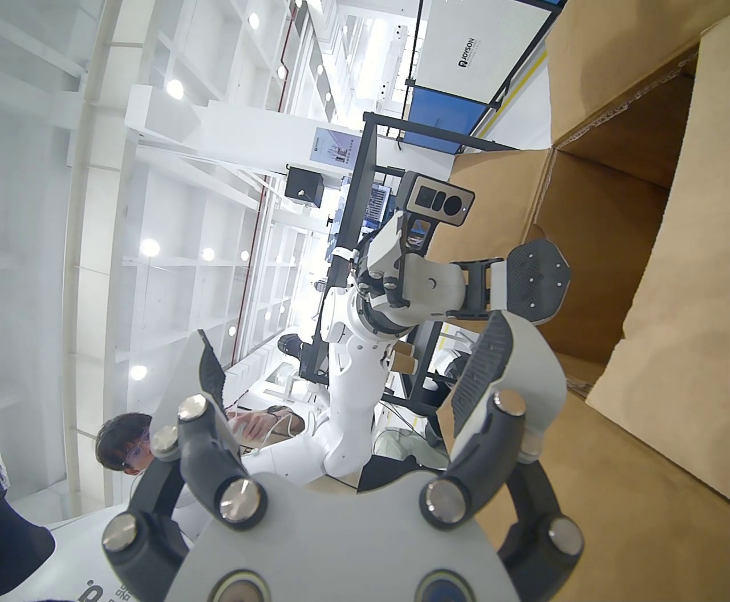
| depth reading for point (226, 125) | 3.566 m |
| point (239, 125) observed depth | 3.549 m |
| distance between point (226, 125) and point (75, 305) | 2.920 m |
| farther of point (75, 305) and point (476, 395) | point (75, 305) |
